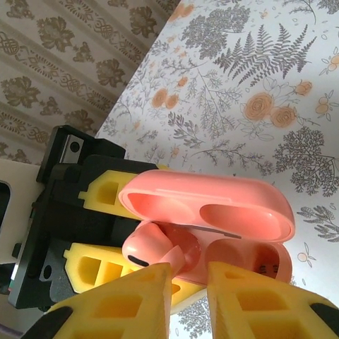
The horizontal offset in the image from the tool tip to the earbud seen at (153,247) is thirteen millimetres to the left.
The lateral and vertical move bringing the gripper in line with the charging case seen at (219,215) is ten millimetres to the right and eighteen millimetres up.
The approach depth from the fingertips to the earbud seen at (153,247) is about seven millimetres.
